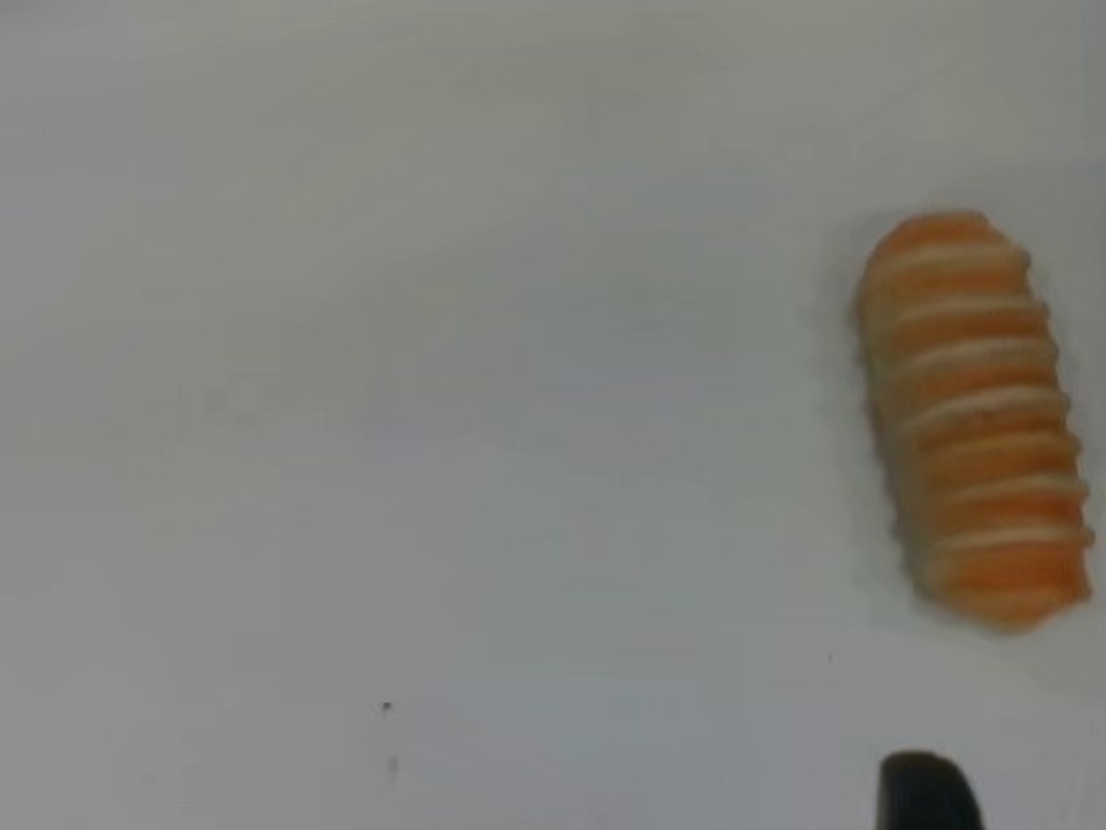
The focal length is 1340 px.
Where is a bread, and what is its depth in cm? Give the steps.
Location: (977, 444)
Opposite edges: (926, 215), (1020, 628)
Apparent size = √((1020 − 926)² + (628 − 215)²) = 424 px
Actual size ≈ 14.8 cm
Depth = focal length × actual size / apparent size = 1340 × 14.8 / 424 = 46.8 cm
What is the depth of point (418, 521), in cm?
47.5
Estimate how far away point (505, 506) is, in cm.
47.7
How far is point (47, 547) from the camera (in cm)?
47.4
